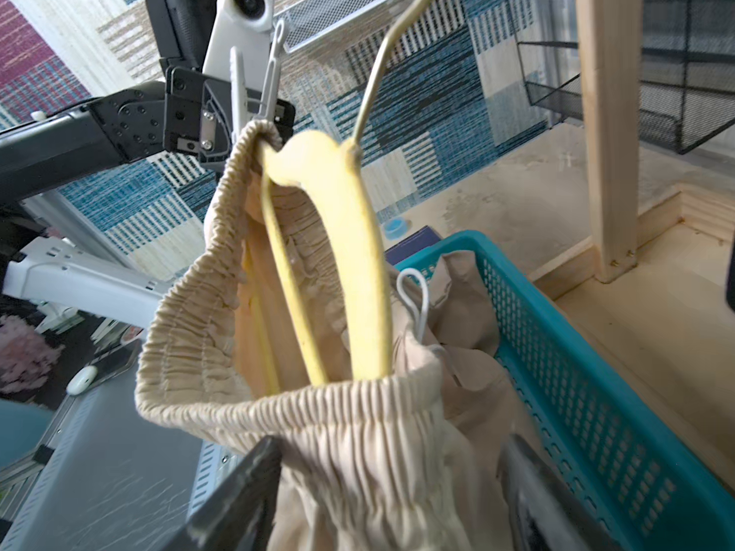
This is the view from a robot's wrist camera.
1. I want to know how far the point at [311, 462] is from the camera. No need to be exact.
~9 cm
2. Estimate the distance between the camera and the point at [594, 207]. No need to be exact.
~34 cm
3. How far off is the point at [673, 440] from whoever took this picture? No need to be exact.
~19 cm
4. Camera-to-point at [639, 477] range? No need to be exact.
~22 cm
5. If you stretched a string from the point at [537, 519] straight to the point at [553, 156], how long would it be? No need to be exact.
~71 cm
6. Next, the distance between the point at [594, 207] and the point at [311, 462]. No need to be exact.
~38 cm
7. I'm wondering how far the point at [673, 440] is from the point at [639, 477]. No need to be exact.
~5 cm
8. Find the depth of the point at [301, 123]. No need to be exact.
~70 cm
